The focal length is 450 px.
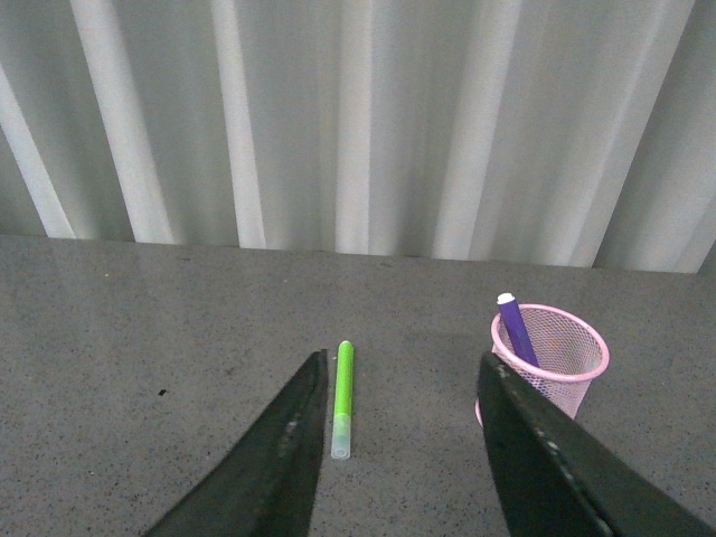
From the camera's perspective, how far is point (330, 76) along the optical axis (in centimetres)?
56.2

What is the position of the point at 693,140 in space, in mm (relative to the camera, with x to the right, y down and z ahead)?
(426, -172, 562)

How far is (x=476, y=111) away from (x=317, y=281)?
292 mm

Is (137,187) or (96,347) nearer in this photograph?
(96,347)

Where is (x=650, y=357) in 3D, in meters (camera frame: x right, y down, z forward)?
(0.325, 0.091, 0.492)

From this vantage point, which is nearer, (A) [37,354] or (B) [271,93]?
(A) [37,354]

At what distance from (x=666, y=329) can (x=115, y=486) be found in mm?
602

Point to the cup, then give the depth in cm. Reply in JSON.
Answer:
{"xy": [550, 360], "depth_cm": 41.1}

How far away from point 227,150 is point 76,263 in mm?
264

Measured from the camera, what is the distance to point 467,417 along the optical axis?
409 mm

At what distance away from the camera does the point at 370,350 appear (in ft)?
1.580

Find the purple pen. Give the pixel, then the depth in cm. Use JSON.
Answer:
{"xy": [516, 332], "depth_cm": 36.7}

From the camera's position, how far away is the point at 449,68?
55.3 centimetres

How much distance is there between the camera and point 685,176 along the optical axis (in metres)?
0.583

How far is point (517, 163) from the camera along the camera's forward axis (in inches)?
24.15

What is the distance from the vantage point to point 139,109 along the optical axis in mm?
552

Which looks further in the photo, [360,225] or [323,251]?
[323,251]

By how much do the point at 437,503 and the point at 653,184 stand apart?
546 millimetres

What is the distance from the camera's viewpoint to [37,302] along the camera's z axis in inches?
21.03
